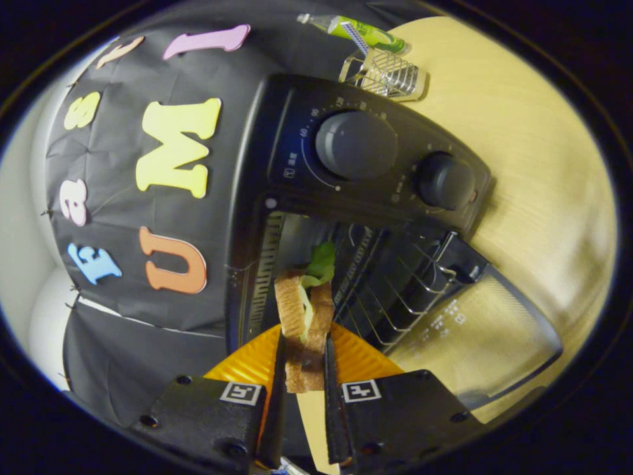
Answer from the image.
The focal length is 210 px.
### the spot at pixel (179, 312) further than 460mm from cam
Yes

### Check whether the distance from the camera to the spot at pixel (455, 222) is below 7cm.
No

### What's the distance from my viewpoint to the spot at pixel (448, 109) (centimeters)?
16.4cm

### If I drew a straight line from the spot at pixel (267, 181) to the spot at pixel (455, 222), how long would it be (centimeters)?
13.7cm

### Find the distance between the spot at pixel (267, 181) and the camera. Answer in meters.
0.094m

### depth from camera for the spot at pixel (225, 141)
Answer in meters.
0.511m

